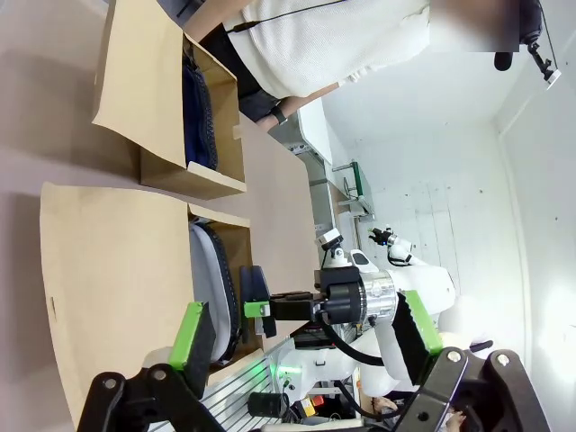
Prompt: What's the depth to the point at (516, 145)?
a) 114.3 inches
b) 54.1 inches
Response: a)

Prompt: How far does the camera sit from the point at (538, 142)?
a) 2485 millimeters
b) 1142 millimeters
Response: a)

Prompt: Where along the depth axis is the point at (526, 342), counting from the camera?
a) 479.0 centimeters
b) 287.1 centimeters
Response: b)

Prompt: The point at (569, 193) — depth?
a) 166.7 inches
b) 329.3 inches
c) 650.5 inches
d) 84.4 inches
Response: d)

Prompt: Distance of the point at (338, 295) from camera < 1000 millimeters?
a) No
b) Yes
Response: b)

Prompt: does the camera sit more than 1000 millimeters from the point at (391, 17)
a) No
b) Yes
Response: a)

